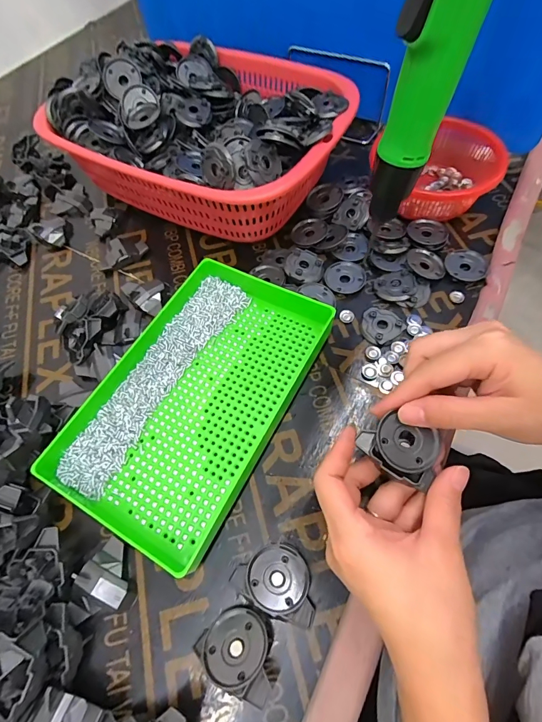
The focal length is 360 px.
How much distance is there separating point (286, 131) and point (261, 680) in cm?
42.1

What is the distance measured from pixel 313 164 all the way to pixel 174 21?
46.8 centimetres

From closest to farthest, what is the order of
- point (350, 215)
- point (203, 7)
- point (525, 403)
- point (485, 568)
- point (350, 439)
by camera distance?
point (525, 403) < point (350, 439) < point (485, 568) < point (350, 215) < point (203, 7)

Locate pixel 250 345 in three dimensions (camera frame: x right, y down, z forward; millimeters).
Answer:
(-20, -15, 350)

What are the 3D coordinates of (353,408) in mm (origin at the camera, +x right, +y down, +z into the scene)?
(74, 43, 324)

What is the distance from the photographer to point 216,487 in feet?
0.949

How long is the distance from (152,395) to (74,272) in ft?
0.691

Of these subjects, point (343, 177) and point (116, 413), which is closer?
point (116, 413)

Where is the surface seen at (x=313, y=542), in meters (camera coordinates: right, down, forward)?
(0.032, 0.138, 0.276)

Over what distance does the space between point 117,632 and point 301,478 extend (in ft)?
0.561

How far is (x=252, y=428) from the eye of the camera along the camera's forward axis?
0.310 m

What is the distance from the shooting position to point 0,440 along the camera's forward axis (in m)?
0.316

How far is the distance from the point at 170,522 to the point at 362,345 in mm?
229

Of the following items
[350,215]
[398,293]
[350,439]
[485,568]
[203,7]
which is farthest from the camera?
[203,7]

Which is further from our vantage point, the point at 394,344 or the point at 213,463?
the point at 394,344

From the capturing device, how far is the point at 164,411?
0.323 meters

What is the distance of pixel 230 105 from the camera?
0.445 meters

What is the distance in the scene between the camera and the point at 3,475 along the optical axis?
0.285 m

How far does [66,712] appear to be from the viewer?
0.723ft

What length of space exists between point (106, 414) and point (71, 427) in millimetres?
28

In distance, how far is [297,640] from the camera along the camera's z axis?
251mm

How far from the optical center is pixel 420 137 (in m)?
0.222

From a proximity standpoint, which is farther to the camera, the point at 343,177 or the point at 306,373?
the point at 343,177
